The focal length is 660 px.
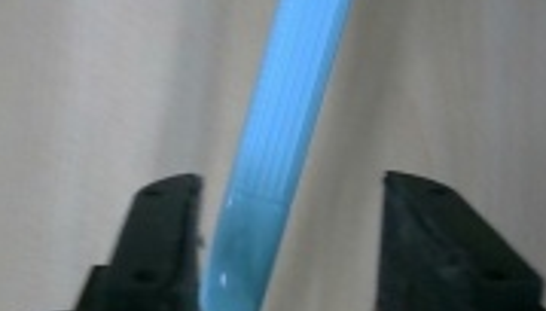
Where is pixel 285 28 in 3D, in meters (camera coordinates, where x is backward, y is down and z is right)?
(-0.105, -0.020, 0.002)

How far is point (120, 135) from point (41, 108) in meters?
0.023

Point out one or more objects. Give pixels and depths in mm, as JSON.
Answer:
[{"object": "light blue strip", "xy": [309, 44], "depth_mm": 104}]

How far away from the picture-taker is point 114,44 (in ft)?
0.569

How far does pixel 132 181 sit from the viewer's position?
6.72 inches

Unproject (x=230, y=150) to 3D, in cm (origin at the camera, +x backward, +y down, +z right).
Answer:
(-17.0, -0.1, -1.1)

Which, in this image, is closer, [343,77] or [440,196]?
[440,196]

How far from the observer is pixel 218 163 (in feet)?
0.559

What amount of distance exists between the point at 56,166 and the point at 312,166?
0.220 feet

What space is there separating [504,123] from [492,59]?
16mm

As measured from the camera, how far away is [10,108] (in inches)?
6.82

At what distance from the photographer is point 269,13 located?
0.565 feet

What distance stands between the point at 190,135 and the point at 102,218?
0.104 feet

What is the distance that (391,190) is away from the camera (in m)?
0.099

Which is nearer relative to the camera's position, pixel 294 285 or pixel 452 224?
pixel 452 224

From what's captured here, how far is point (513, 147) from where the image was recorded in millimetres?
168

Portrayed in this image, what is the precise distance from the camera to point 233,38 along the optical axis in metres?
0.172

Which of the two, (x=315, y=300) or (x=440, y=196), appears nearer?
(x=440, y=196)
